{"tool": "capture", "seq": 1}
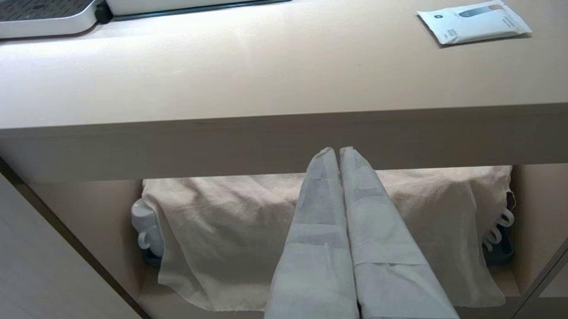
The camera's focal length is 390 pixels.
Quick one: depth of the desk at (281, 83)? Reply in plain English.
The desk at (281, 83) lies at roughly 48.7 centimetres from the camera.

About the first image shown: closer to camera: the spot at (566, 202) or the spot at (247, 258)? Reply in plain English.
Between the spot at (566, 202) and the spot at (247, 258), the one closer to the camera is the spot at (566, 202).

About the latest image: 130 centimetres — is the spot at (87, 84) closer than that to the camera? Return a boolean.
true

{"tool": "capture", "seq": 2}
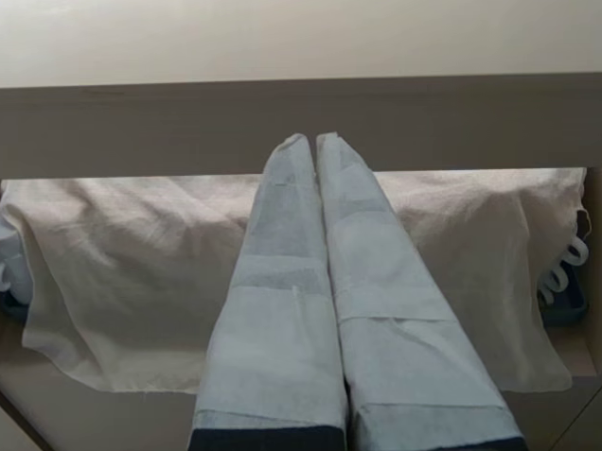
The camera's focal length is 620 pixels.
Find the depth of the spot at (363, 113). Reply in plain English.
The image puts the spot at (363, 113) at a depth of 45.4 centimetres.

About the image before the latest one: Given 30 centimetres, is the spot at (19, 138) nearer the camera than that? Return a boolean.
false

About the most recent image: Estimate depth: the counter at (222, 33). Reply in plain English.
The counter at (222, 33) sits 46.8 centimetres from the camera.

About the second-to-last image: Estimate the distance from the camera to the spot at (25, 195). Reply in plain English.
The image puts the spot at (25, 195) at a depth of 58.1 centimetres.

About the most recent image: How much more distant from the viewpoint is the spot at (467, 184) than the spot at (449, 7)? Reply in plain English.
Relative to the camera, the spot at (467, 184) is deeper than the spot at (449, 7) by 25.9 centimetres.

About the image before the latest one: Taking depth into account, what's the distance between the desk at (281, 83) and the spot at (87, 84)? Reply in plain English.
The desk at (281, 83) and the spot at (87, 84) sit about 26.4 centimetres from each other.

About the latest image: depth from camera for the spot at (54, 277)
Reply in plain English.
Along the camera's viewing axis, the spot at (54, 277) is 79.5 centimetres out.

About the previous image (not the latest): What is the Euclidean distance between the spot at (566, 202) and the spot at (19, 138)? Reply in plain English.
Measured in 3D, the distance from the spot at (566, 202) to the spot at (19, 138) is 80.2 centimetres.

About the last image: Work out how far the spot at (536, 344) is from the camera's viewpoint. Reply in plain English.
The distance between the lens and the spot at (536, 344) is 81.6 centimetres.

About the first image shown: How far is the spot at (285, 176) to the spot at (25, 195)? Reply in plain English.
The 3D distance between the spot at (285, 176) and the spot at (25, 195) comes to 43.7 centimetres.

